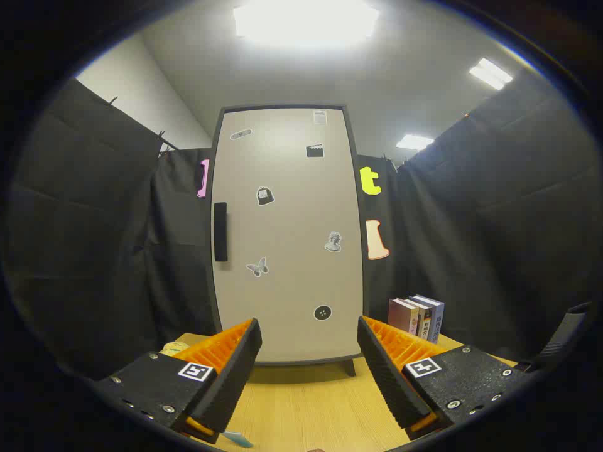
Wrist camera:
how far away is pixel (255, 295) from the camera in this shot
38.0 cm.
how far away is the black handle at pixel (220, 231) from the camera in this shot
39.1 cm.
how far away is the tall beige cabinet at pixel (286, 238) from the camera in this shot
40.6 cm.
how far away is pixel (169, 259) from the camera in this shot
98.9 cm.
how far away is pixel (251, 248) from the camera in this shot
39.8 cm.
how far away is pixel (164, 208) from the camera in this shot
106.0 cm.
